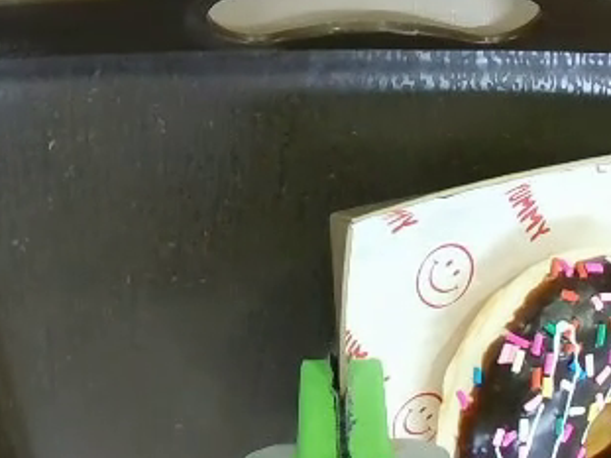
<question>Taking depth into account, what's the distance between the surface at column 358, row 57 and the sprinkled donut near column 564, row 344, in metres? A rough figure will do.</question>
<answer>0.09 m</answer>
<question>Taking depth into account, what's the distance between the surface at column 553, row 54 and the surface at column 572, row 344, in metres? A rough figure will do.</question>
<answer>0.08 m</answer>
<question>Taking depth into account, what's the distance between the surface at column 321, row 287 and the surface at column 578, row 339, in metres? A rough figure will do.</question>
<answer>0.08 m</answer>
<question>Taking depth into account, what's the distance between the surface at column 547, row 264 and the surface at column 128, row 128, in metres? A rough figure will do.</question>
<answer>0.12 m</answer>
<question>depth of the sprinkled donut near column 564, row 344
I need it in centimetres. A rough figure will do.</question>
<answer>16 cm</answer>
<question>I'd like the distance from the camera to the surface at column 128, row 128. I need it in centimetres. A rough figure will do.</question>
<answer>19 cm</answer>
